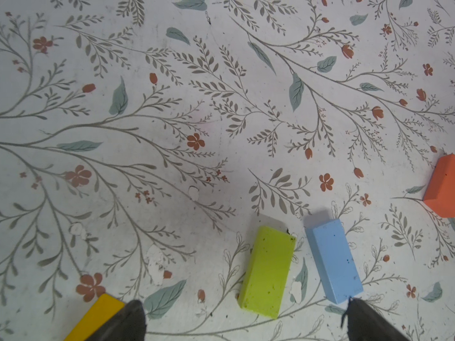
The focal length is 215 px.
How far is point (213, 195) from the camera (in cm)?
18.3
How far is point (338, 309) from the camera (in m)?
0.191
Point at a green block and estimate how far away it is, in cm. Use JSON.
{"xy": [266, 271], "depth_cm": 16.8}
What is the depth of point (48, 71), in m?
0.171
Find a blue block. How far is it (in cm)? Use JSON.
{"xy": [332, 260], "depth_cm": 18.2}
